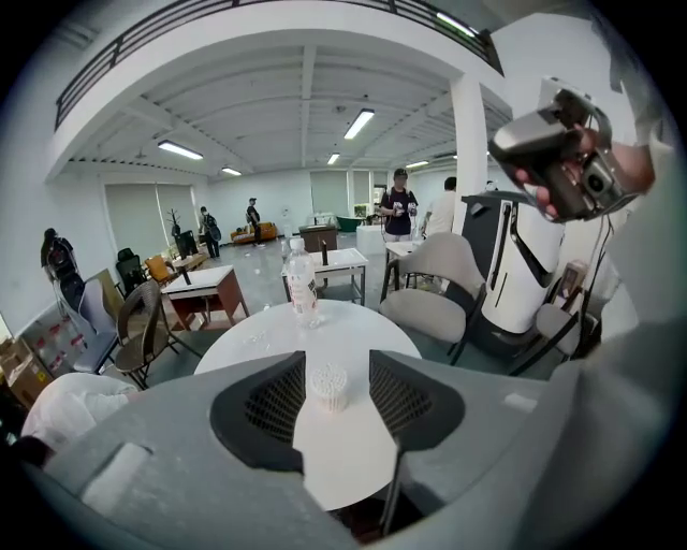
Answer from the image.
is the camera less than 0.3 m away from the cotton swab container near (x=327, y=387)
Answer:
yep
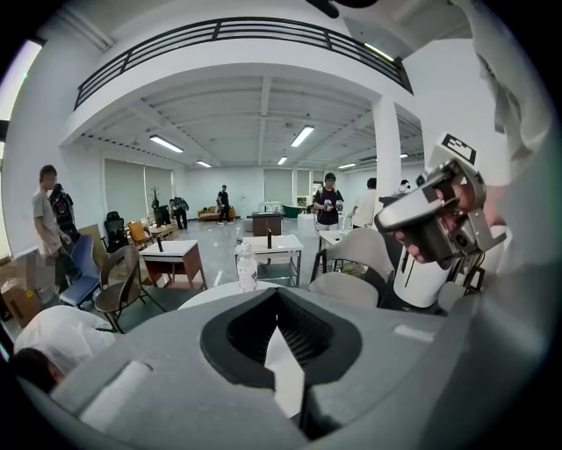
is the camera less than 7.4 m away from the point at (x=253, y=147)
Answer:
yep
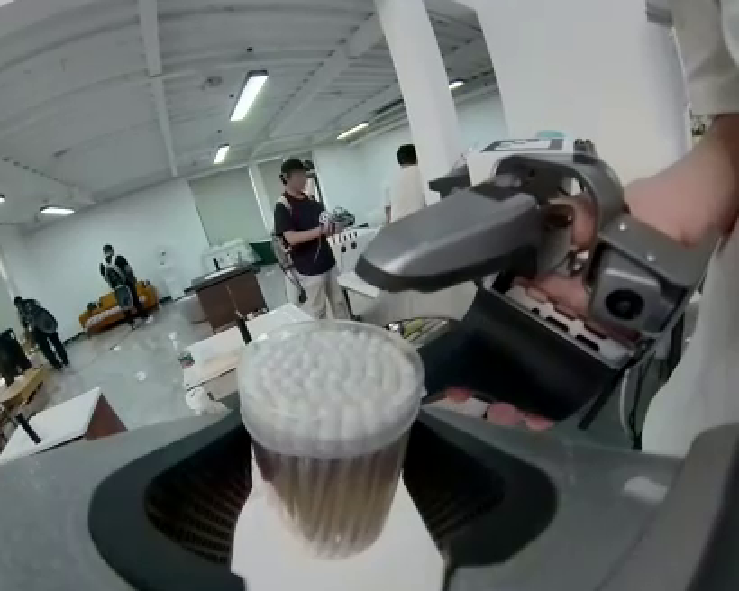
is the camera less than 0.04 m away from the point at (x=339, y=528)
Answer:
nope
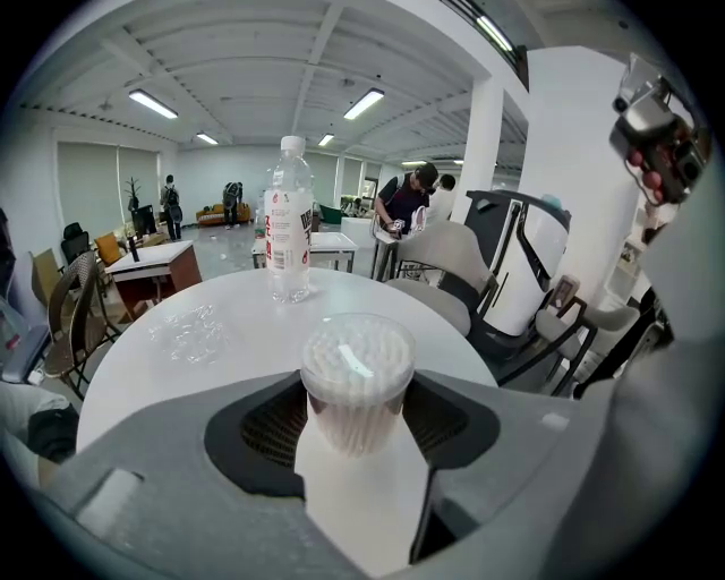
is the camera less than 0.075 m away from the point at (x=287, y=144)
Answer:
nope
